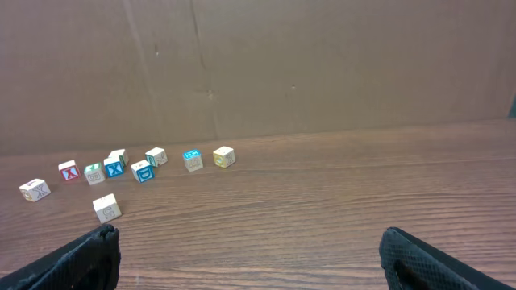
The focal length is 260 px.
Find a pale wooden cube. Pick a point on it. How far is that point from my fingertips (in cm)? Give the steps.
Where the fingertips would meet: pixel (255, 239), depth ≈ 9.5 cm
Pale wooden cube: pixel (106, 209), depth ≈ 40.1 cm
Ahead = object depth - fingertip depth = 40.1 - 9.5 = 30.6 cm
Right of the fingertips ≈ -22.9 cm
Down from the fingertips ≈ 6.6 cm
Total distance = √(ahead² + right² + down²) = √(30.6² + (-22.9)² + 6.6²) = 38.8 cm
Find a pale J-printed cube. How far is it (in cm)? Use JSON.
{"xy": [35, 189], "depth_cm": 48.4}
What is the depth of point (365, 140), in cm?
55.9
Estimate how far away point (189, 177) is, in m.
0.50
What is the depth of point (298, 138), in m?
0.61
